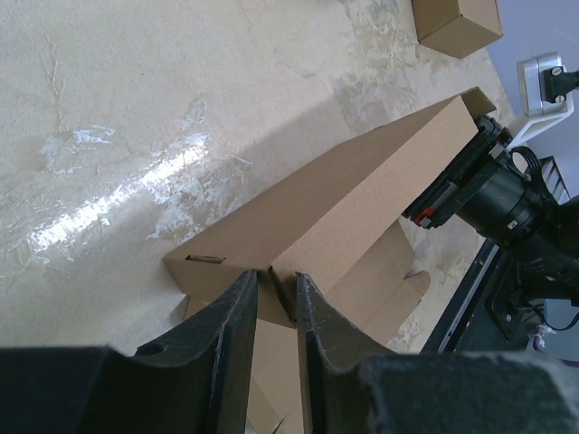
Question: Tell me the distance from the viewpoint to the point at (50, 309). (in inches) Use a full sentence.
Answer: The z-distance from the camera to the point at (50, 309) is 8.0 inches.

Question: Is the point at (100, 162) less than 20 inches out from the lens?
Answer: yes

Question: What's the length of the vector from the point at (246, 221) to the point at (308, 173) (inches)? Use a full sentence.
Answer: A straight line from the point at (246, 221) to the point at (308, 173) would be 3.1 inches long.

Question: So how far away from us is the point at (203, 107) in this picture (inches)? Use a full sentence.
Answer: From where the picture was taken, the point at (203, 107) is about 11.0 inches away.

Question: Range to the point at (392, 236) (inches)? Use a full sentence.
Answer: As far as I can tell, the point at (392, 236) is 15.0 inches from the camera.

